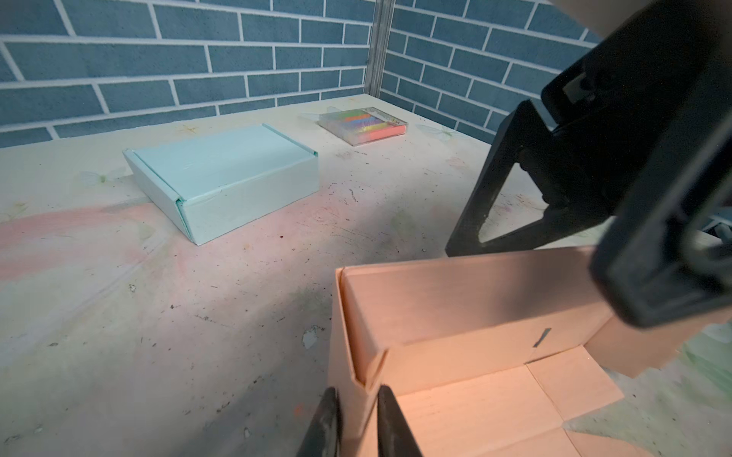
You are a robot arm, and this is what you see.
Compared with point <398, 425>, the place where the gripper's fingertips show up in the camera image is higher.
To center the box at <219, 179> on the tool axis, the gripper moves 4.8 in to the left and 1.4 in up.
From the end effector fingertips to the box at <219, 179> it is 8.5 in.
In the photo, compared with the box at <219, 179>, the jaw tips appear lower.
